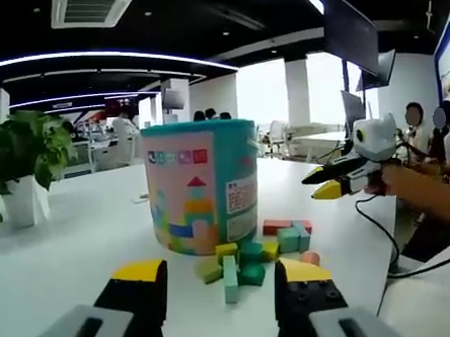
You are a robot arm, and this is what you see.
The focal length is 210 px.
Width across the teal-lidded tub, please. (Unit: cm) It measures about 16.8 cm.
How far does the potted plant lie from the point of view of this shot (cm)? 36.5 cm.
